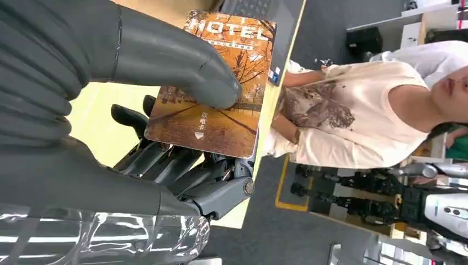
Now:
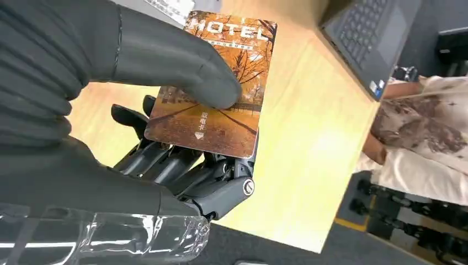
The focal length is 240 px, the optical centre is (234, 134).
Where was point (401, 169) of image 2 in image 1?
[312, 145]
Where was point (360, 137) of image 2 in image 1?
[266, 119]
